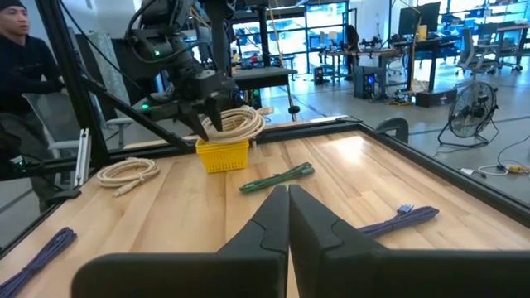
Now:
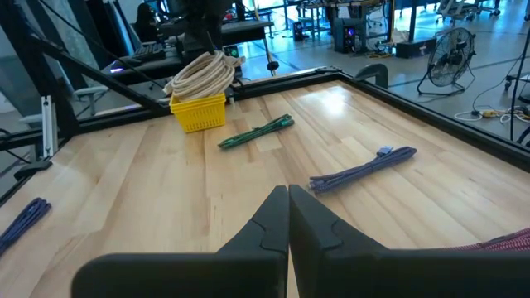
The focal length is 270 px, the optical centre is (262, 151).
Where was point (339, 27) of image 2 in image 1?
[360, 75]
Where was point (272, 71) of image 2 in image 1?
[293, 115]
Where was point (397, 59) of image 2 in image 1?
[416, 107]
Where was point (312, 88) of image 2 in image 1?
[332, 136]
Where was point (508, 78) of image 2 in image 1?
out of view
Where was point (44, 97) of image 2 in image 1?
[83, 129]
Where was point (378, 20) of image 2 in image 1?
[397, 69]
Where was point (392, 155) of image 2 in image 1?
[413, 214]
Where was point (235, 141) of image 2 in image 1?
[256, 186]
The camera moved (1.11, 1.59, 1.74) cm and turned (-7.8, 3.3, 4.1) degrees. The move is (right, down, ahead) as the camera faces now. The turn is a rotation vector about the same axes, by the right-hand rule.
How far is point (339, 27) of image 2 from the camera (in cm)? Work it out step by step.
Match in image 1: (360, 75)
Lens distortion: small
With the camera's turn undone = (360, 75) rotated by (7.8, -3.3, -4.1) degrees = (340, 29)
Parallax in y = 29 - 27 = 2 px, too small to triangulate
Depth by eye ~ 481.5 cm
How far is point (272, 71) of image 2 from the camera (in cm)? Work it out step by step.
Match in image 1: (293, 115)
Lens distortion: small
With the camera's turn undone = (293, 115) rotated by (7.8, -3.3, -4.1) degrees = (274, 75)
Parallax in y = 75 - 71 = 4 px, too small to triangulate
Depth by eye ~ 145.3 cm
